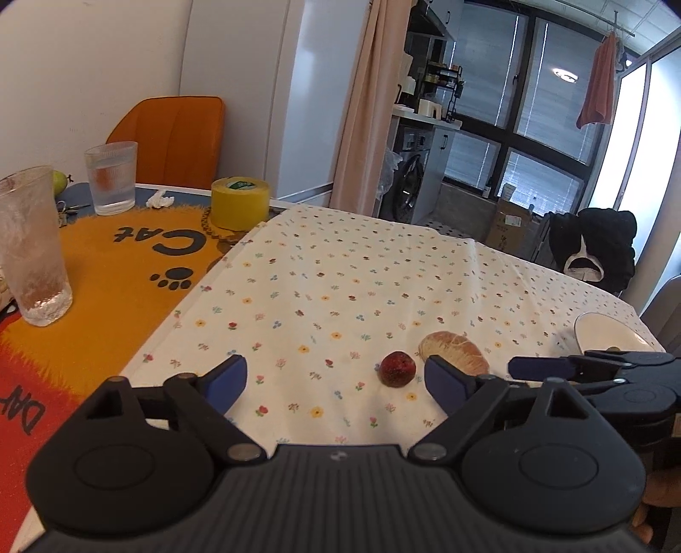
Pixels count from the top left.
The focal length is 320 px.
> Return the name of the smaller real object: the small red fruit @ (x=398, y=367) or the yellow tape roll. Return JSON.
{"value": "small red fruit"}
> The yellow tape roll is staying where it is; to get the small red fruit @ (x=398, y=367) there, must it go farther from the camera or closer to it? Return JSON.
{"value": "farther"}
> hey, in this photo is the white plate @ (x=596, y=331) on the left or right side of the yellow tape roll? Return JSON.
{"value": "right"}
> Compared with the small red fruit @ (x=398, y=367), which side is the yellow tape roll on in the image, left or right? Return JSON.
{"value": "left"}
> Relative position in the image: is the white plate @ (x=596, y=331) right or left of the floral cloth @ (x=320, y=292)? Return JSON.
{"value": "right"}
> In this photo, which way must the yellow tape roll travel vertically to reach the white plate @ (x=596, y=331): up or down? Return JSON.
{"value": "down"}
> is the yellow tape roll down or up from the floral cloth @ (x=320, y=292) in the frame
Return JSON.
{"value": "up"}
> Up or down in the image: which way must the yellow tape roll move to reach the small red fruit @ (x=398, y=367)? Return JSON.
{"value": "down"}
